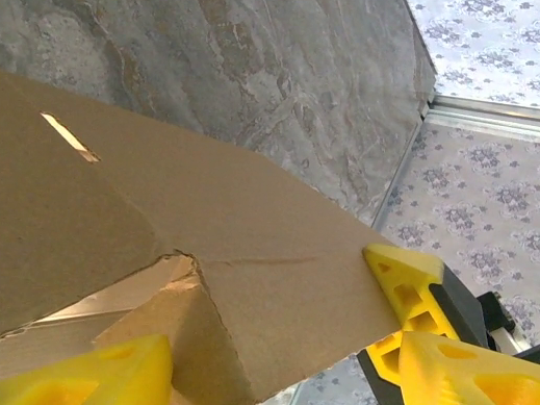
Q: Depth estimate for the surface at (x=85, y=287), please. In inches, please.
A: 3.6
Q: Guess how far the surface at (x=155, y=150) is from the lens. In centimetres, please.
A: 17.1
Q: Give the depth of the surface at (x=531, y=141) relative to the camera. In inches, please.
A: 26.5
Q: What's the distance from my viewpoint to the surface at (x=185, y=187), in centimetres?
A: 15.0
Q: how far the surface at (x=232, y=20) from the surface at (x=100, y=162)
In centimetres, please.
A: 26.7
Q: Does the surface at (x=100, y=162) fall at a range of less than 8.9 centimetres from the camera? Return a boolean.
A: false
